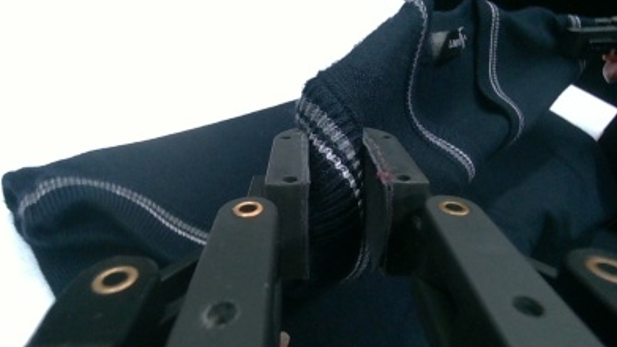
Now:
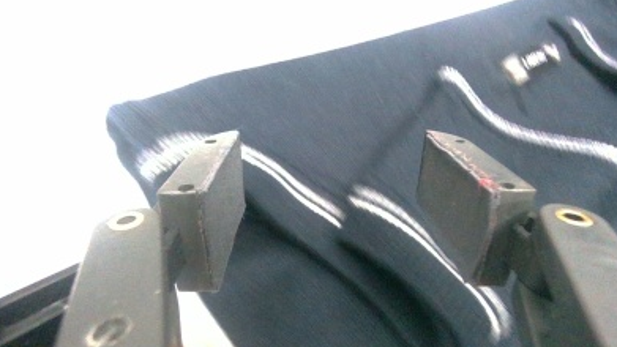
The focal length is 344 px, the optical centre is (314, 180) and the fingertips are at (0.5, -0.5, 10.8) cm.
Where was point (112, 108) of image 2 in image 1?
[6, 175]
